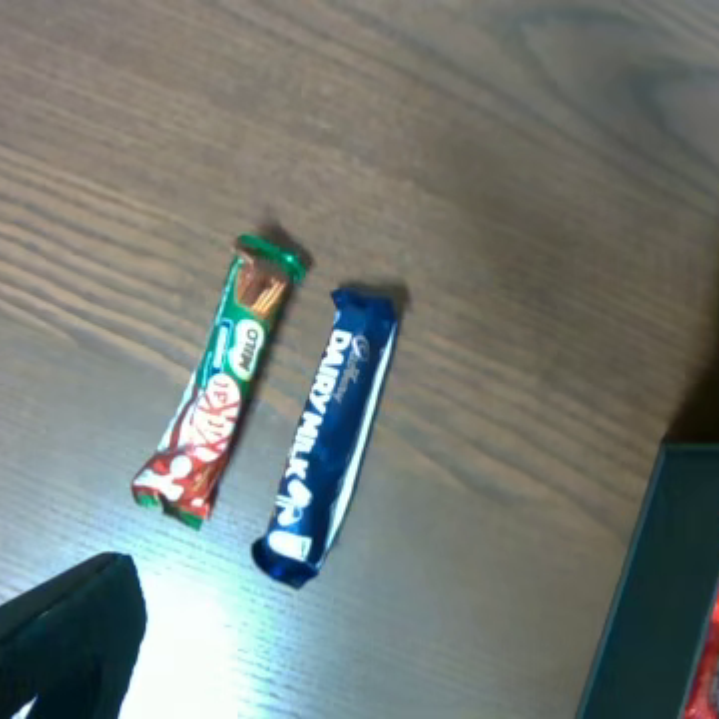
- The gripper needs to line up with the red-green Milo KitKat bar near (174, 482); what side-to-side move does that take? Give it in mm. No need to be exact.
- left 120 mm
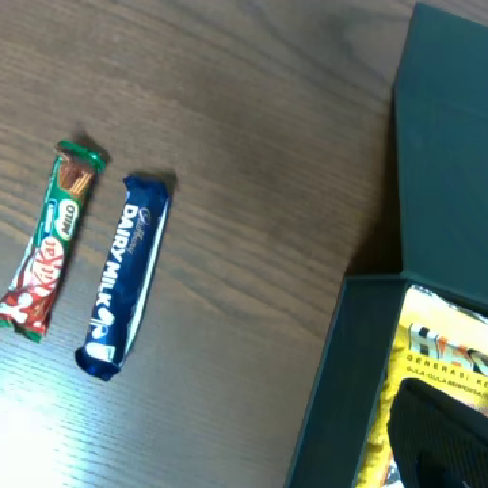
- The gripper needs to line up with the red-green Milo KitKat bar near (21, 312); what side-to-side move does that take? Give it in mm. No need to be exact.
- left 111 mm
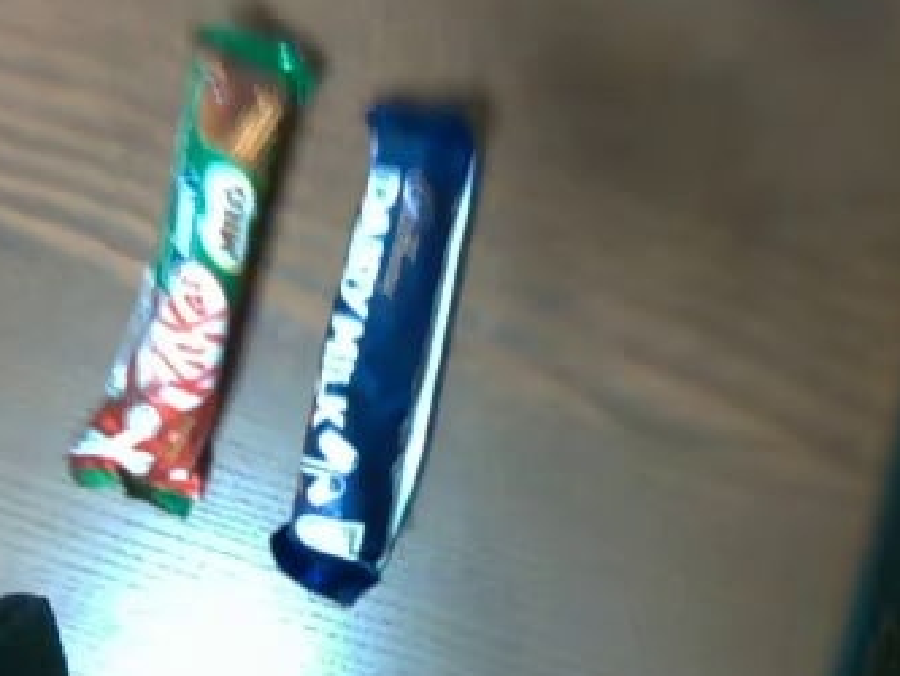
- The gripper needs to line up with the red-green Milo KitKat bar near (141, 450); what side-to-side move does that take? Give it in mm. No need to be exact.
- left 90 mm
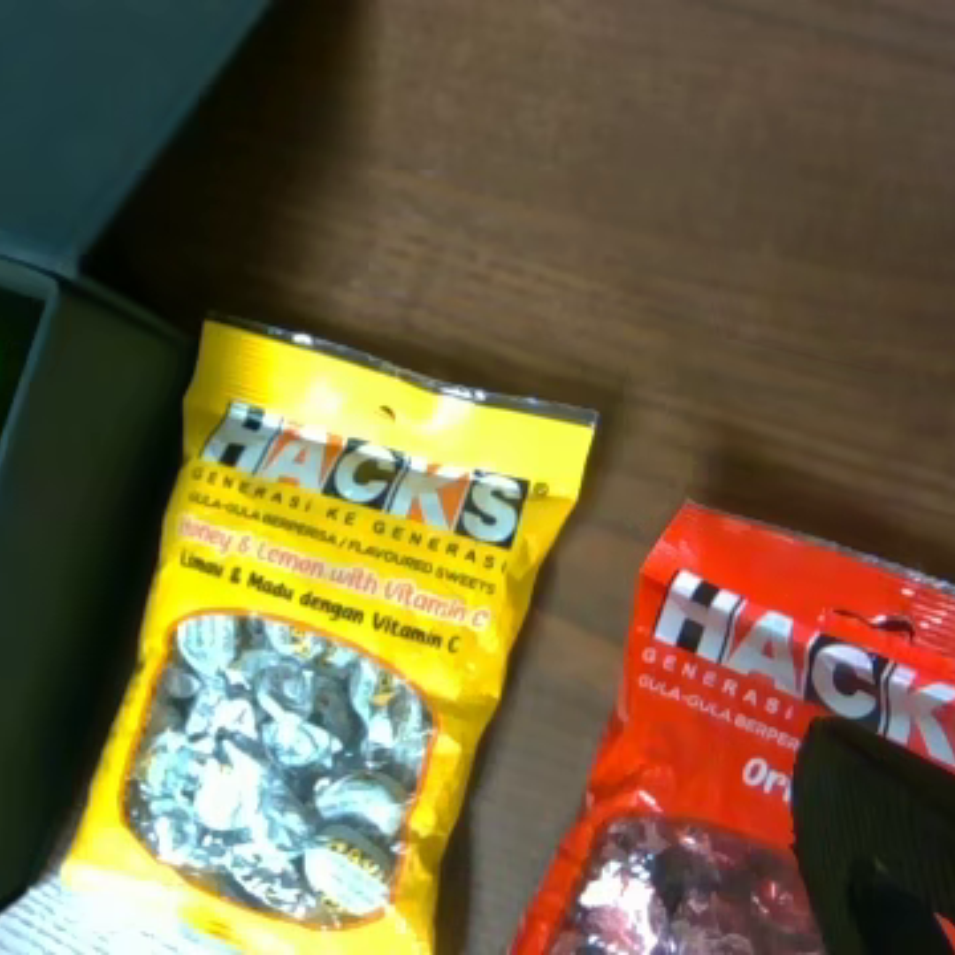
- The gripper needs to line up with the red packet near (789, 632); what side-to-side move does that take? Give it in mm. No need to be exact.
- right 104 mm
